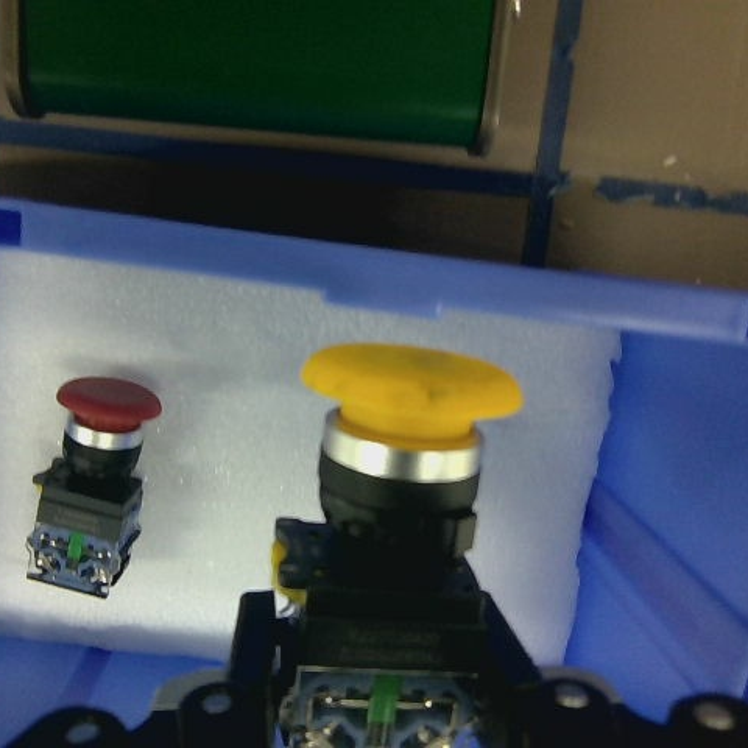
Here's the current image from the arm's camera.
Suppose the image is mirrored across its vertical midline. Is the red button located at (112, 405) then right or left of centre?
right
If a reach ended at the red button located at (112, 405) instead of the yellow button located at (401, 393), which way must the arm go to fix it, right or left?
right
